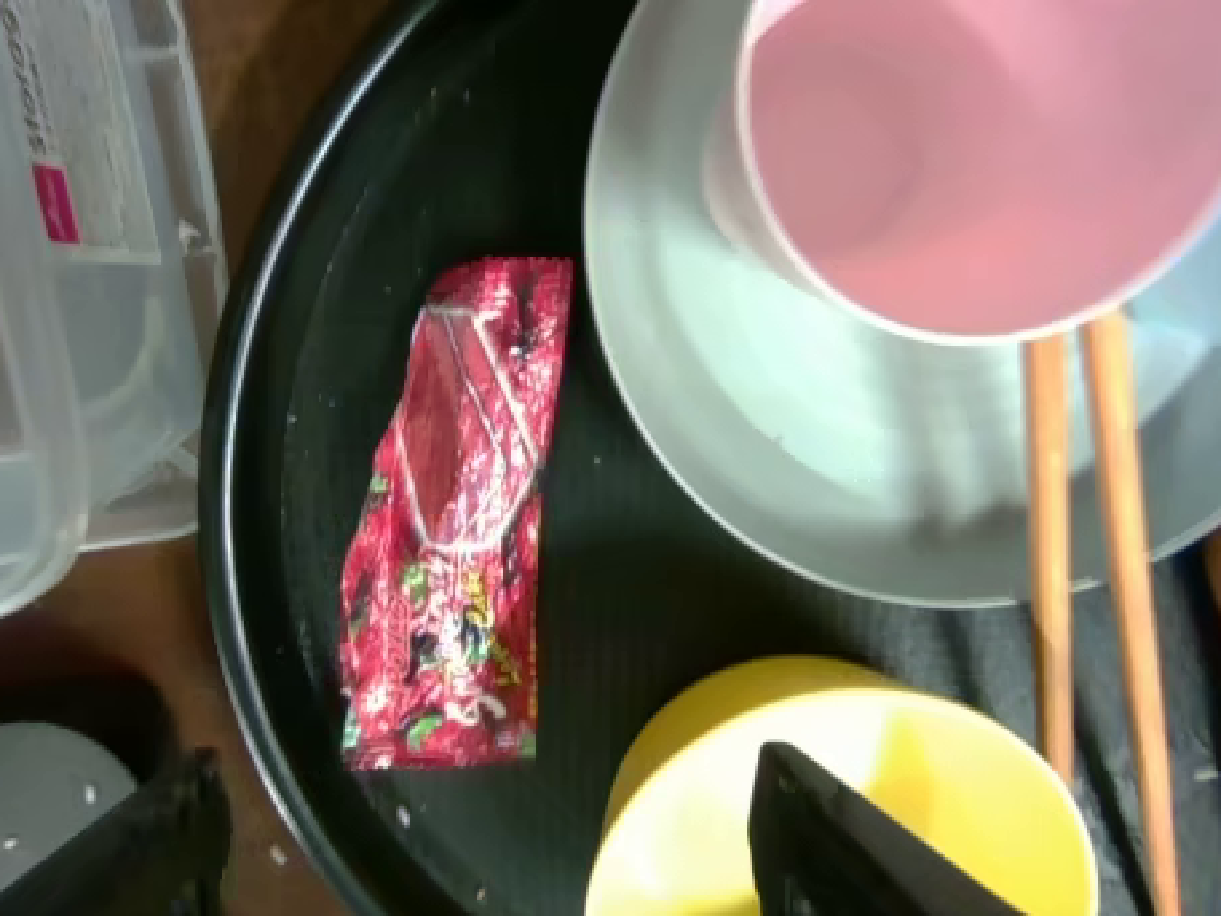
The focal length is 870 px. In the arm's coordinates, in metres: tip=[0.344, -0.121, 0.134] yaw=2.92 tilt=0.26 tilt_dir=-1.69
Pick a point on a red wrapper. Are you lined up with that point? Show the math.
Red wrapper: pixel (437, 577)
Going straight down, the gripper lands at: (507, 520)
Offset right in the picture ≈ -0.018 m
Offset up in the picture ≈ -0.015 m
Picture right, in the arm's axes = (cos(yaw), sin(yaw)) = (cos(2.92), sin(2.92)) = (-0.976, 0.220)
Picture up, in the arm's axes = (-sin(yaw), cos(yaw)) = (-0.220, -0.976)
Move = offset right * picture right + offset up * picture up = -0.018 * (-0.976, 0.220) + (-0.015) * (-0.220, -0.976) = (0.021, 0.011) m
Target = tip + move = (0.344, -0.121) + (0.021, 0.011) = (0.365, -0.110) m
Length of the move = sqrt(0.021^2 + 0.011^2) = 0.024 m
Lined up (within 0.02 m)? 0.024 >= 0.02, so no
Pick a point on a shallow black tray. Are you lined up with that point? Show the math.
Shallow black tray: pixel (432, 183)
Going straight down, the gripper lands at: (507, 520)
Offset right in the picture ≈ -0.019 m
Offset up in the picture ≈ 0.082 m
Picture right, in the arm's axes = (cos(yaw), sin(yaw)) = (cos(2.92), sin(2.92)) = (-0.976, 0.220)
Picture up, in the arm's axes = (-sin(yaw), cos(yaw)) = (-0.220, -0.976)
Move = offset right * picture right + offset up * picture up = -0.019 * (-0.976, 0.220) + 0.082 * (-0.220, -0.976) = (0.001, -0.084) m
Target = tip + move = (0.344, -0.121) + (0.001, -0.084) = (0.345, -0.205) m
Length of the move = sqrt(0.001^2 + (-0.084)^2) = 0.084 m
Lined up (within 0.02 m)? 0.084 >= 0.02, so no
